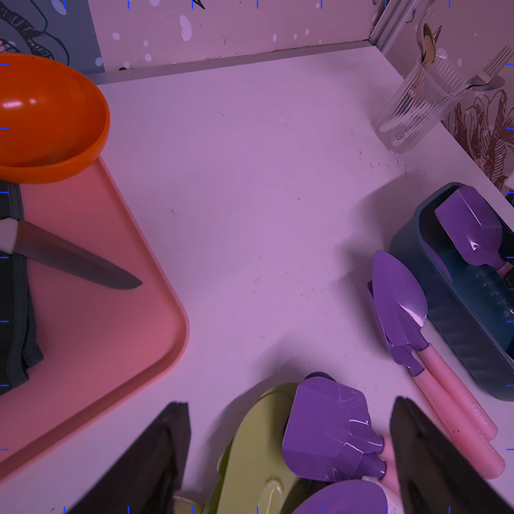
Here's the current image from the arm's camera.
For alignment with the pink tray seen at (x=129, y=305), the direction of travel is left.
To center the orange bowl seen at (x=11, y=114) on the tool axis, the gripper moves 9.3 inches to the left and 2.6 inches up.
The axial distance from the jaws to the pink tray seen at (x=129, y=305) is 5.4 inches.
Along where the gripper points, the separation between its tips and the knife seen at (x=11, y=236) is 5.6 inches.
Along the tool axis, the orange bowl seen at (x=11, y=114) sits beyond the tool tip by 8.1 inches.
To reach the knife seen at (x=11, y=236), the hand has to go left.
